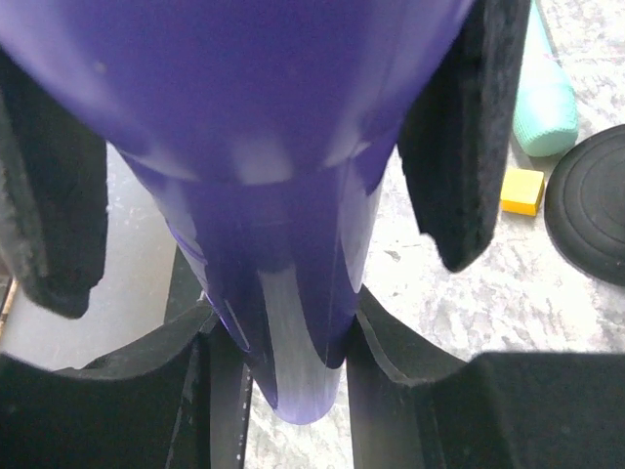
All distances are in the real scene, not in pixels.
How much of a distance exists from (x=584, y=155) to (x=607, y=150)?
0.046 feet

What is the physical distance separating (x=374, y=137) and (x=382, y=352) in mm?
46

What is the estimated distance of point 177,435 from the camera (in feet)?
0.224

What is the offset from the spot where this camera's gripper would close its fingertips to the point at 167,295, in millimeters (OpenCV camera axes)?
(-151, 48, 310)

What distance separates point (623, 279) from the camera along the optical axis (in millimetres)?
271

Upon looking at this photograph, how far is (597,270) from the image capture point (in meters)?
0.279

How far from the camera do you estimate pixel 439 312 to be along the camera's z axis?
324 mm

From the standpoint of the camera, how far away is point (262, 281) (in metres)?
0.072

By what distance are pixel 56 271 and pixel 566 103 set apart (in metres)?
0.331

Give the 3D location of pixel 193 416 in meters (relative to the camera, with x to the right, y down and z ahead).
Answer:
(-0.022, 0.033, 0.077)

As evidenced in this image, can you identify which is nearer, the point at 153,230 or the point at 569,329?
the point at 569,329

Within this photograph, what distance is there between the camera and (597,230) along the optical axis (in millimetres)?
281

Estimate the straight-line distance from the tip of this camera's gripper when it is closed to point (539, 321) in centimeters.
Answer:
22.0

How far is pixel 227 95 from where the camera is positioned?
0.040m

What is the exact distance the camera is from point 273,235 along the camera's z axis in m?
0.061

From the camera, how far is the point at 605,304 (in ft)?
0.907

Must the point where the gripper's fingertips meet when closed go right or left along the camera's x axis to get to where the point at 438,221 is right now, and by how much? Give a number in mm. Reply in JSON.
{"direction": "right", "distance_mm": 24}

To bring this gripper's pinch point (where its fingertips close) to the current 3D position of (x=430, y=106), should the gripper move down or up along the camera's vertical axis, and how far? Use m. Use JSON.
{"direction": "up", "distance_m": 0.035}

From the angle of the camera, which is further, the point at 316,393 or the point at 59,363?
the point at 59,363

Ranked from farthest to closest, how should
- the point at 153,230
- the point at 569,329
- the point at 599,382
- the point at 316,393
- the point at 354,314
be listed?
the point at 153,230
the point at 569,329
the point at 316,393
the point at 354,314
the point at 599,382

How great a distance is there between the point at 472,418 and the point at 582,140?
348 mm

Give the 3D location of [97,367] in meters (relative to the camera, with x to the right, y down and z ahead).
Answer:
(-0.035, 0.022, 0.069)

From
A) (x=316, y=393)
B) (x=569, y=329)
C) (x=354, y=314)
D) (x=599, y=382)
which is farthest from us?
(x=569, y=329)

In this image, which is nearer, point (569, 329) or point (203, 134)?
point (203, 134)

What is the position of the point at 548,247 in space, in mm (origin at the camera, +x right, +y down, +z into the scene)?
(169, 9, 303)

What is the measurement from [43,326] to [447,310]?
0.513m

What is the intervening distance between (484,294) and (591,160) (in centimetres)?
12.0
